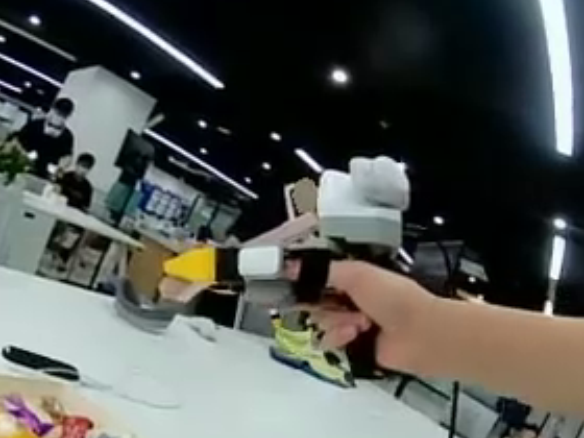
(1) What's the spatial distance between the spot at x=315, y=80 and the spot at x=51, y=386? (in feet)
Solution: 13.7 ft.
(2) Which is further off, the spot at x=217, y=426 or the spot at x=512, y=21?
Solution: The spot at x=512, y=21.
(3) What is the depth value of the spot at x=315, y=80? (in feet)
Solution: 14.0 ft.
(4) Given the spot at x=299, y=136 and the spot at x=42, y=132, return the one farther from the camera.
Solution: The spot at x=299, y=136.
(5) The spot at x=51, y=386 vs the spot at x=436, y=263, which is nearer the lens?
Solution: The spot at x=51, y=386.
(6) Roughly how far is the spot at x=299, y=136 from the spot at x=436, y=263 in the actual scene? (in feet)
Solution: 11.9 ft.
